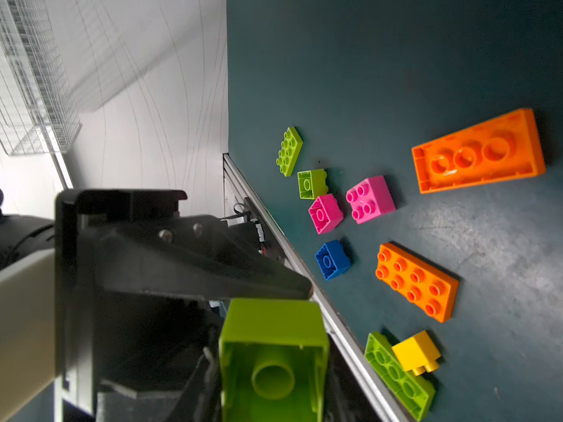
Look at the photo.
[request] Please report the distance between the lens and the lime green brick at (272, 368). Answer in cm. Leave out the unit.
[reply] 8.1
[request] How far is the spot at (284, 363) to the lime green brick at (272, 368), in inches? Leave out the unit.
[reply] 0.3
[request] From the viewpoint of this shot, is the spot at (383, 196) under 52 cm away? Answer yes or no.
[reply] Yes.
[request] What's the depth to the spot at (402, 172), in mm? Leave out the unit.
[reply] 217
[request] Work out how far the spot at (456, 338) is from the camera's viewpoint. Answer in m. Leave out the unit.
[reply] 0.199
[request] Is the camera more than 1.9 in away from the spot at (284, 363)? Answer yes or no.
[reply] Yes.
